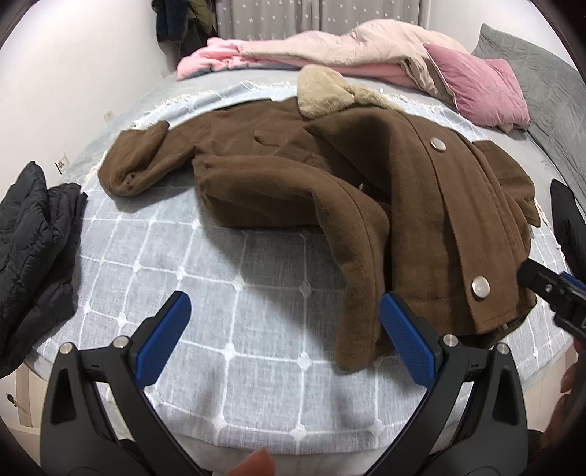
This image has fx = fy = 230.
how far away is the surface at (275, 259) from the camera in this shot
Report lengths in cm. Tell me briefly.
24.2 centimeters, roughly.
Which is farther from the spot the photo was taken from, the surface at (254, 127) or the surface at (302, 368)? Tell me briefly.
It would be the surface at (254, 127).
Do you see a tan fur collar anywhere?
yep
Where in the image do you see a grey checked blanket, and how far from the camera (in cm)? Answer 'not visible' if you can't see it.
(220, 278), 22.9 centimeters
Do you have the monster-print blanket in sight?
nope
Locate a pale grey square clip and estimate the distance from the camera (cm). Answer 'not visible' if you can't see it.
not visible
